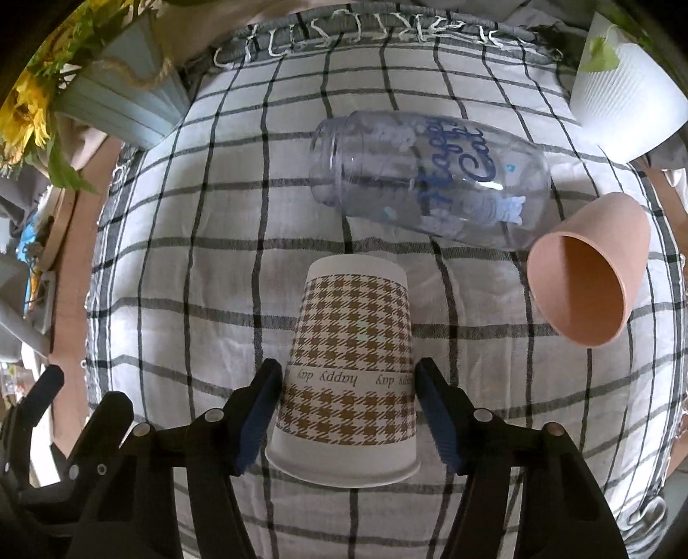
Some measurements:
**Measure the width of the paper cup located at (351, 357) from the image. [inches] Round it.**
2 in

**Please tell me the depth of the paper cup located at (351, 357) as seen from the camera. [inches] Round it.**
4 in

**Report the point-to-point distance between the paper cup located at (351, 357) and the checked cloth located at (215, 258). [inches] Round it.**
5 in

